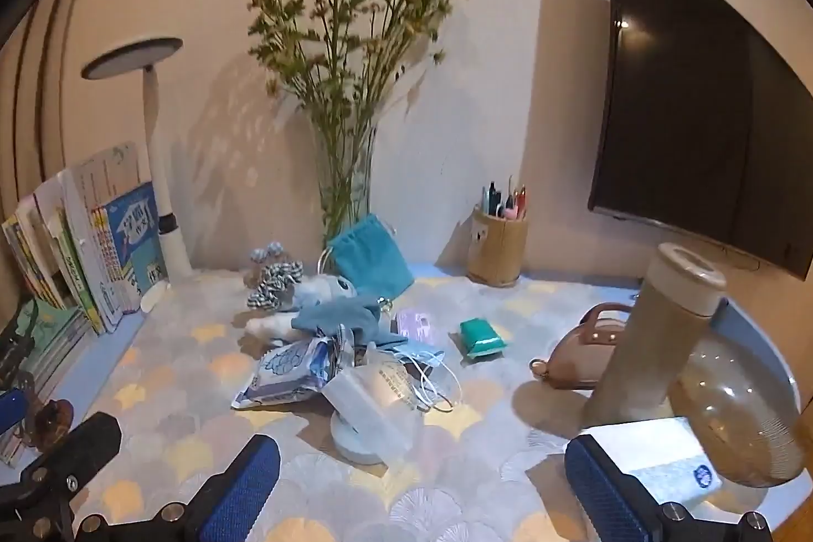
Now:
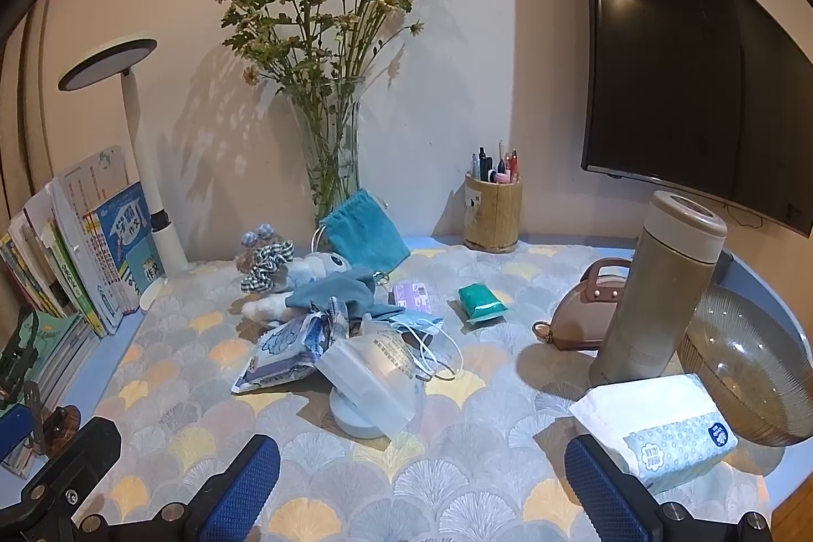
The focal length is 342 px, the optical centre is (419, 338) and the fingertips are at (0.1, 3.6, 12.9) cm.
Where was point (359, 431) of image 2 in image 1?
[357, 457]
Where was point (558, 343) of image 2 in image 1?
[554, 382]
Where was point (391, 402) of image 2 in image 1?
[392, 430]
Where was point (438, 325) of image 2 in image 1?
[439, 357]
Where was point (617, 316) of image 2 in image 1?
[614, 360]
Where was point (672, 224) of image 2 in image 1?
[673, 278]
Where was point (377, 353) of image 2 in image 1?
[381, 383]
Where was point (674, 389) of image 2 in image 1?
[663, 432]
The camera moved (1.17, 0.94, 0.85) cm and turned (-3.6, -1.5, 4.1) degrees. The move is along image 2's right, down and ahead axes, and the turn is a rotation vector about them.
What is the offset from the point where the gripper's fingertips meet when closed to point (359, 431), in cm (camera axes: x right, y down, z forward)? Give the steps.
In image 1: (357, 457)
Lens distortion: small
Without the rotation = (357, 457) rotated by (3.6, 1.5, -4.1) degrees = (375, 437)
Parallax in x = 375 − 359 = 16 px
Pixels from centre = 375 − 419 = -44 px
Depth = (focal length × move right − pixels from centre × move ahead) / parallax = (342 × 1.17 − (-44) × 0.85) / 16 = (400.14 − (-37.4)) / 16 = 437.54 / 16 = 27.3 cm
Right of the camera ≈ -5.0 cm
Down from the camera ≈ 7.7 cm
Offset = (right, down, depth) − fingertips = (-5.0, 7.7, 27.3) − (0.1, 3.6, 12.9) = (-5.1, 4.1, 14.4) cm
Between the fingers? no
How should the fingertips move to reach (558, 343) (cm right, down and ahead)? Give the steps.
In image 1: (554, 382)
Lens distortion: small
Without the rotation = (554, 382) rotated by (3.6, 1.5, -4.1) degrees = (566, 351)
Parallax in x = 566 − 558 = 8 px, too small to triangulate
Estimated depth ≈ 34.5 cm
Right of the camera ≈ 14.9 cm
Down from the camera ≈ 0.5 cm
Offset = (right, down, depth) − fingertips = (14.9, 0.5, 34.5) − (0.1, 3.6, 12.9) = (14.8, -3.1, 21.6) cm
Between the fingers? no
